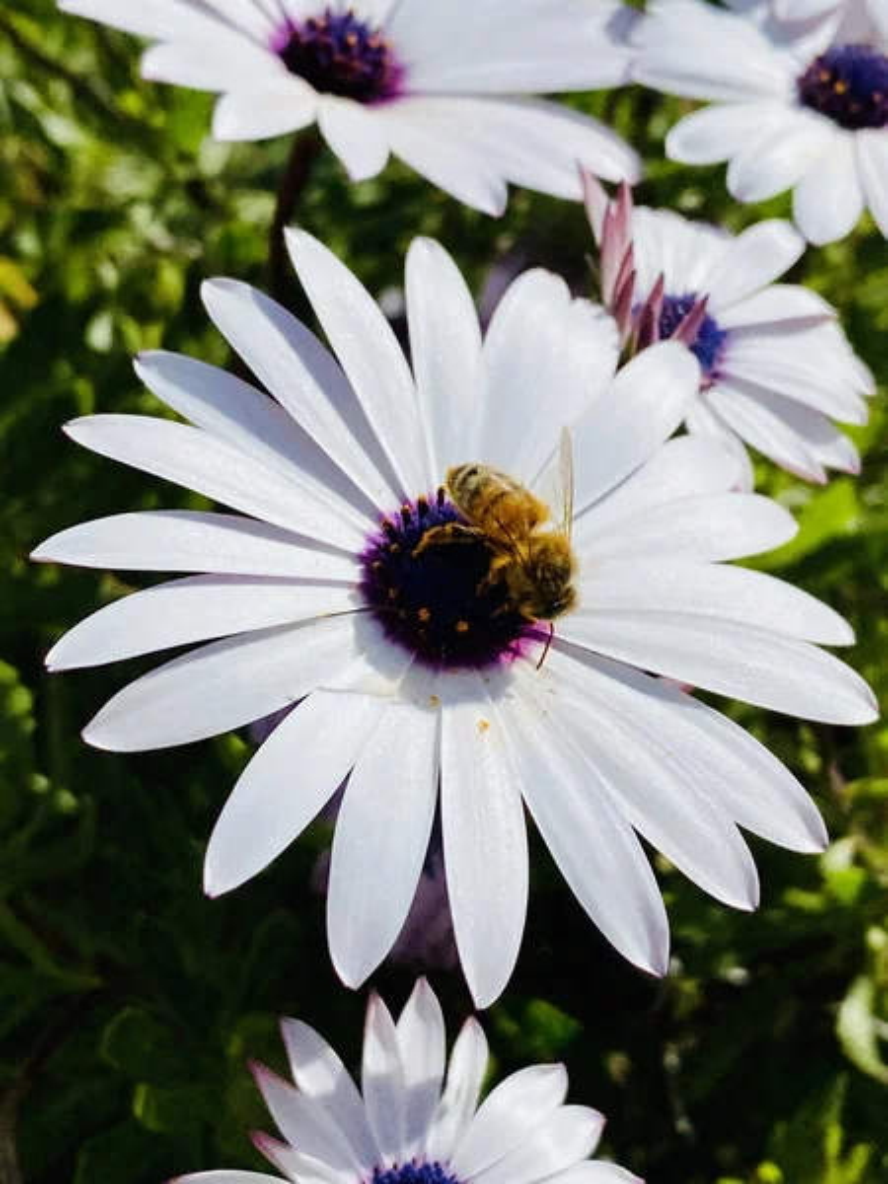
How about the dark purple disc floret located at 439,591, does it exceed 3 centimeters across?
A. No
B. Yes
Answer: A
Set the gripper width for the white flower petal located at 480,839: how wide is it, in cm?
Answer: 0.5 centimeters
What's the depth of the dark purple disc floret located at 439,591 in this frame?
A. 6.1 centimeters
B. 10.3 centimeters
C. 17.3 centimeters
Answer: C
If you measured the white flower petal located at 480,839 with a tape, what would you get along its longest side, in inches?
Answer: 0.9 inches
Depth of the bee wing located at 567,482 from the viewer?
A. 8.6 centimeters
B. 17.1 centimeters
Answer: B
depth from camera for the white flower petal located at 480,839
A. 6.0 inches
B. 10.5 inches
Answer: A
